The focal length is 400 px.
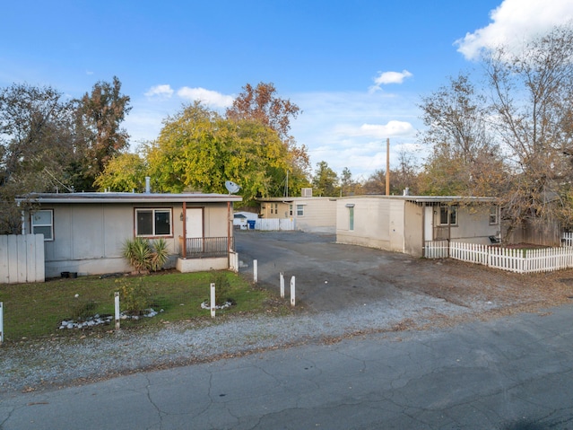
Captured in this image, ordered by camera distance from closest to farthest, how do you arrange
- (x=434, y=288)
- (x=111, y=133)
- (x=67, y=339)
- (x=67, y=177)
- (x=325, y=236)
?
(x=67, y=339), (x=434, y=288), (x=325, y=236), (x=67, y=177), (x=111, y=133)

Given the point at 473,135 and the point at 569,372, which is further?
the point at 473,135

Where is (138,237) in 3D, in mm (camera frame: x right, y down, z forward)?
(-5369, 814, 14647)

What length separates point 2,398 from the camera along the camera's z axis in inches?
197

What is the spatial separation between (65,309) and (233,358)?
200 inches

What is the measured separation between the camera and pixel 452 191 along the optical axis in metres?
19.7

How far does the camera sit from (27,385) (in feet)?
17.6

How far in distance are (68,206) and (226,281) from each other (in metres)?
7.45

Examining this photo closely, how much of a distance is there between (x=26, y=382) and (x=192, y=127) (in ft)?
76.3

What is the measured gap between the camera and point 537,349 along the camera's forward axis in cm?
671

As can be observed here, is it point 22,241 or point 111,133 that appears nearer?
point 22,241

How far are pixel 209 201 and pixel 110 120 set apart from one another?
105 ft

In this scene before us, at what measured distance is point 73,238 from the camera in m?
13.9

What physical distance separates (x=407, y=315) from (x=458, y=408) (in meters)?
4.36

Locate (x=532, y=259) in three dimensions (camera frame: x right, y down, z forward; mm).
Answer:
(8331, 1521, 13670)

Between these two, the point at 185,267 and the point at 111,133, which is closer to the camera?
the point at 185,267

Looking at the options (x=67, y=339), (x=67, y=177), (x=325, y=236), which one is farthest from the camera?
(x=67, y=177)

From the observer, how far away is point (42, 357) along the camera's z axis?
20.8 feet

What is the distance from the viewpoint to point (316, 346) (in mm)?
6886

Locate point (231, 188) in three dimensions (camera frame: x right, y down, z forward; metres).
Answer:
(-2.19, -1.08, 16.19)

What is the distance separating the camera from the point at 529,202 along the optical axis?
1440 centimetres

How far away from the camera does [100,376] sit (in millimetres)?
5663

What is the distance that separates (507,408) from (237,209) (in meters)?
36.3
